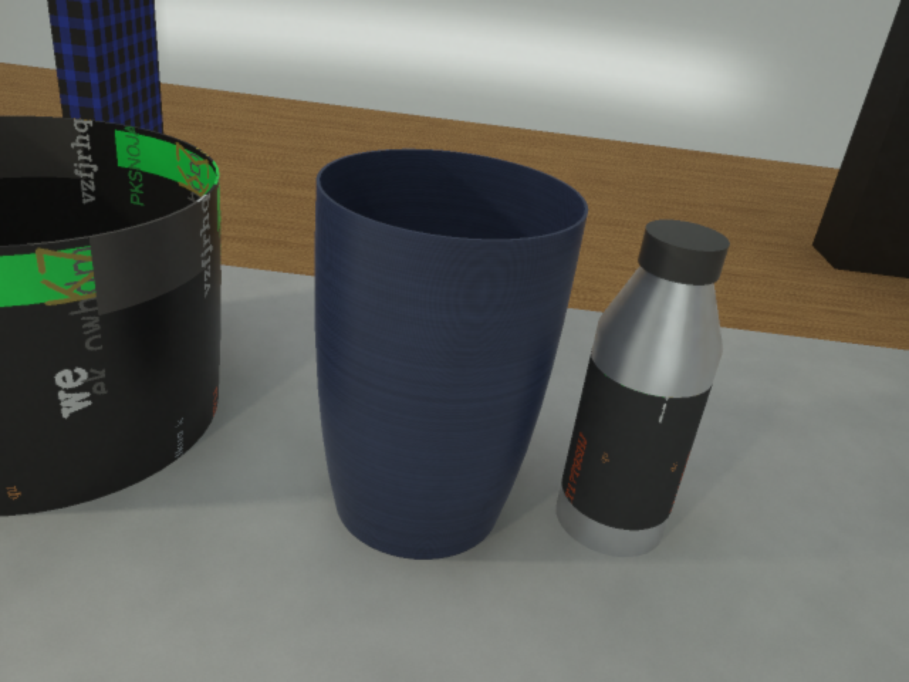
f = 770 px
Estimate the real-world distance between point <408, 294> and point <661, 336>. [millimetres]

96

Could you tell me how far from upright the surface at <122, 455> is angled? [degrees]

3

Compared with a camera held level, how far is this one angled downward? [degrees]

29

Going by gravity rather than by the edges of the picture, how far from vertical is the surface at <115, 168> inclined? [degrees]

1

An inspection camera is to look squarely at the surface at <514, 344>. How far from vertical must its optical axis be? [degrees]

89

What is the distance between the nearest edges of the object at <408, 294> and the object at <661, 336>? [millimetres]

15

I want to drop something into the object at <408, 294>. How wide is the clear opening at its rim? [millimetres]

93

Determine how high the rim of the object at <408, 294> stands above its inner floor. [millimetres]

139

